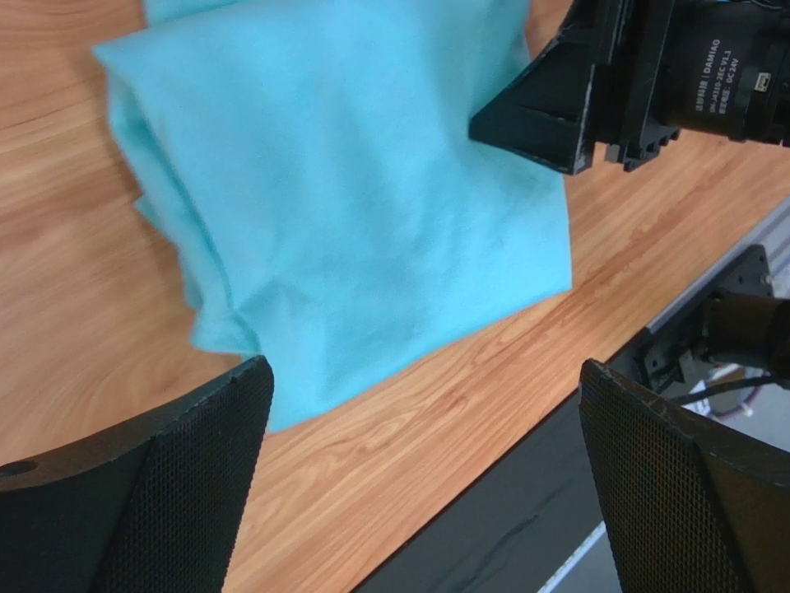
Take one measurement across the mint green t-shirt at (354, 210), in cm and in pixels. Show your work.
Physical size ≈ 23.9 cm
Endpoints: (147, 218), (564, 203)
Apparent size = sqrt((564 - 147)^2 + (218 - 203)^2) = 417 px
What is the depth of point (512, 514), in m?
0.386
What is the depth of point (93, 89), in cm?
23.1
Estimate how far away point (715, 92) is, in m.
0.231
